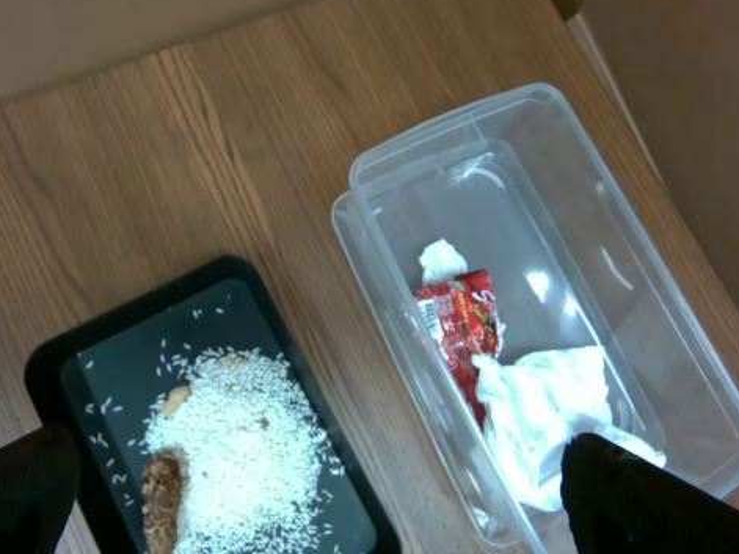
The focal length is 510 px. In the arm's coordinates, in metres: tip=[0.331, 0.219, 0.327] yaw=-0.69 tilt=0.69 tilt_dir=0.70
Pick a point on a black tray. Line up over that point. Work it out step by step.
Black tray: pixel (88, 383)
Spot straight below the gripper: (263, 403)
Gap right in the image ≈ -0.137 m
Gap up in the image ≈ 0.014 m
Image right, in the arm's axes = (cos(yaw), sin(yaw)) = (cos(-0.69), sin(-0.69)) = (0.771, -0.637)
Image up, in the arm's axes = (-sin(yaw), cos(yaw)) = (0.637, 0.771)
Move = gap right × image right + gap up × image up = -0.137 × (0.771, -0.637) + 0.014 × (0.637, 0.771) = (-0.097, 0.098) m
Goal = tip + move = (0.331, 0.219) + (-0.097, 0.098) = (0.234, 0.317) m
Length of the move = √((-0.097)² + 0.098²) = 0.138 m
Lined up before moving (within 0.02 m)? 0.138 ≥ 0.02, so no
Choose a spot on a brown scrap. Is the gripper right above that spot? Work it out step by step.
Brown scrap: pixel (162, 490)
Spot straight below the gripper: (263, 403)
Gap right in the image ≈ -0.072 m
Gap up in the image ≈ -0.062 m
Image right, in the arm's axes = (cos(yaw), sin(yaw)) = (cos(-0.69), sin(-0.69)) = (0.771, -0.637)
Image up, in the arm's axes = (-sin(yaw), cos(yaw)) = (0.637, 0.771)
Move = gap right × image right + gap up × image up = -0.072 × (0.771, -0.637) + (-0.062) × (0.637, 0.771) = (-0.095, -0.002) m
Goal = tip + move = (0.331, 0.219) + (-0.095, -0.002) = (0.236, 0.217) m
Length of the move = √((-0.095)² + (-0.002)²) = 0.095 m
Lined up (within 0.02 m)? 0.095 ≥ 0.02, so no
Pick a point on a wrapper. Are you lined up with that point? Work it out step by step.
Wrapper: pixel (455, 320)
Spot straight below the gripper: (263, 403)
Gap right in the image ≈ 0.147 m
Gap up in the image ≈ 0.065 m
Image right, in the arm's axes = (cos(yaw), sin(yaw)) = (cos(-0.69), sin(-0.69)) = (0.771, -0.637)
Image up, in the arm's axes = (-sin(yaw), cos(yaw)) = (0.637, 0.771)
Move = gap right × image right + gap up × image up = 0.147 × (0.771, -0.637) + 0.065 × (0.637, 0.771) = (0.155, -0.044) m
Goal = tip + move = (0.331, 0.219) + (0.155, -0.044) = (0.486, 0.175) m
Length of the move = √(0.155² + (-0.044)²) = 0.161 m
Lined up (within 0.02 m)? 0.161 ≥ 0.02, so no
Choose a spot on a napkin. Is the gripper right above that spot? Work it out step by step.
Napkin: pixel (542, 413)
Spot straight below the gripper: (263, 403)
Gap right in the image ≈ 0.220 m
Gap up in the image ≈ -0.006 m
Image right, in the arm's axes = (cos(yaw), sin(yaw)) = (cos(-0.69), sin(-0.69)) = (0.771, -0.637)
Image up, in the arm's axes = (-sin(yaw), cos(yaw)) = (0.637, 0.771)
Move = gap right × image right + gap up × image up = 0.220 × (0.771, -0.637) + (-0.006) × (0.637, 0.771) = (0.166, -0.145) m
Goal = tip + move = (0.331, 0.219) + (0.166, -0.145) = (0.497, 0.074) m
Length of the move = √(0.166² + (-0.145)²) = 0.220 m
Lined up (within 0.02 m)? 0.220 ≥ 0.02, so no
